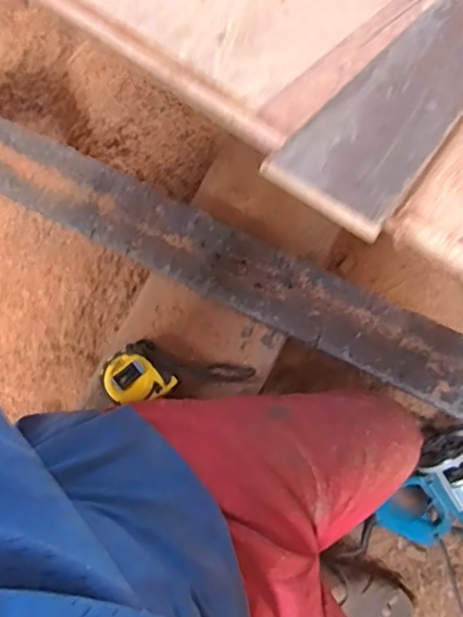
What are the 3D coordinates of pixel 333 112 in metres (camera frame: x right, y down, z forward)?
(0.075, -0.145, 0.448)

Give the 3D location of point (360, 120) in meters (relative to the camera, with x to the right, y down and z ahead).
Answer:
(0.094, -0.138, 0.445)

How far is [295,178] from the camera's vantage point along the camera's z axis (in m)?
0.40

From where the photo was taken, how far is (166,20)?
1.532 ft

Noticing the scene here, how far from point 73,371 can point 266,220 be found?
31.9 centimetres

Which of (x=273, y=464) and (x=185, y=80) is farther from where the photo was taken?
(x=273, y=464)

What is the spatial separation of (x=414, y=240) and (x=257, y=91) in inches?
6.28

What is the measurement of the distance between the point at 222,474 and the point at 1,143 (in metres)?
0.47

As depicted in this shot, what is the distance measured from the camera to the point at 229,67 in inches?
18.07

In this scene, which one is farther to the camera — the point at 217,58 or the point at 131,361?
the point at 131,361

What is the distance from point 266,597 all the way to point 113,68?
2.149 ft

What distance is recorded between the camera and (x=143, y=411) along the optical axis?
0.60 metres

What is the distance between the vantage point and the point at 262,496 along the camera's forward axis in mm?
574

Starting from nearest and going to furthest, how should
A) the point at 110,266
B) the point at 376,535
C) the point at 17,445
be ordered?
the point at 17,445 → the point at 110,266 → the point at 376,535

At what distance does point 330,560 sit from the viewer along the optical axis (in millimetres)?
1183

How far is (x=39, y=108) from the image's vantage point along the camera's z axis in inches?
34.66

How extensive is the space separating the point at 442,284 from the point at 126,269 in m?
0.81

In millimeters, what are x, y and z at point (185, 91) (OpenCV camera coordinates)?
(-34, -159, 447)

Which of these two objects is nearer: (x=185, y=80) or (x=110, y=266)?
(x=185, y=80)

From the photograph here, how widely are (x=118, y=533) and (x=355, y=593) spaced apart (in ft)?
2.83

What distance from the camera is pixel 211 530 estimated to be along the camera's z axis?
1.766ft

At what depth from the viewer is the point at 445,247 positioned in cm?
41.2

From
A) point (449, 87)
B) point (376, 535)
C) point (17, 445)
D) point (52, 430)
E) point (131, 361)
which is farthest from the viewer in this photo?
point (376, 535)
